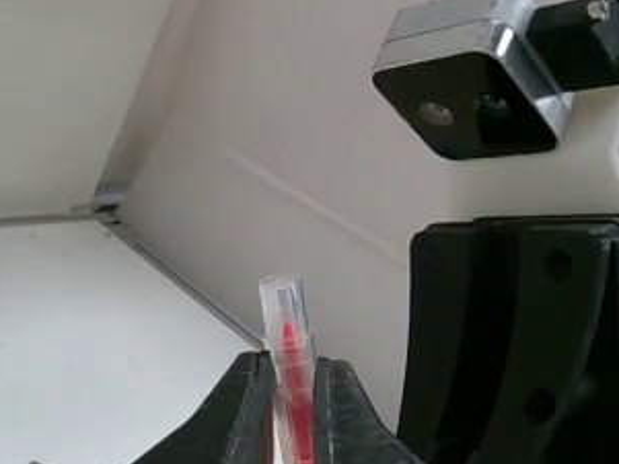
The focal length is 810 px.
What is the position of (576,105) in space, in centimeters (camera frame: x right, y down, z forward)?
(6.7, -3.2, 20.3)

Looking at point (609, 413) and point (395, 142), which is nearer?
point (609, 413)

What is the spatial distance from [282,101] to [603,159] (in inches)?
29.30

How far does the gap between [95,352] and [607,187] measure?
1.980 feet

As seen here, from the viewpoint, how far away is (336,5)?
87.1 centimetres

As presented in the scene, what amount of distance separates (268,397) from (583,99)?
124mm

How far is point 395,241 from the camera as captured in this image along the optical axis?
0.867m

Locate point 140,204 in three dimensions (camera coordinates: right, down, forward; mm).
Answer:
(-216, -34, 1045)

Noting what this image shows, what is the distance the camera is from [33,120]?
32.64 inches

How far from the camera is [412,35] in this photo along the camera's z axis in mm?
206

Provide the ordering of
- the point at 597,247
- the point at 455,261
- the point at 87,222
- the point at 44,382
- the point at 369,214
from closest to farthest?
the point at 597,247, the point at 455,261, the point at 44,382, the point at 369,214, the point at 87,222

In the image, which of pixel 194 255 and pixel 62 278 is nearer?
pixel 62 278

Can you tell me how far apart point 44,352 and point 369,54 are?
445mm

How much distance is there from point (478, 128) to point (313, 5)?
2.338 feet

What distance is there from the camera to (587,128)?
7.88 inches

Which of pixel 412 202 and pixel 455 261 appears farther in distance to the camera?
pixel 412 202

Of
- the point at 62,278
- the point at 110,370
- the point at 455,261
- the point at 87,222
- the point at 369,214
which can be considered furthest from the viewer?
the point at 87,222

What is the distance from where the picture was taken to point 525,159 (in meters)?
0.210

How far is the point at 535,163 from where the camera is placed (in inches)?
8.22

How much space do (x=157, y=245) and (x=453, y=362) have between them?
2.858 feet

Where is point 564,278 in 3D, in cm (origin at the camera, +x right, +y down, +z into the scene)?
(5.8, 1.1, 18.2)

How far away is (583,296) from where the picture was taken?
17.7 cm

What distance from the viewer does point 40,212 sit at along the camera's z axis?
0.912 m
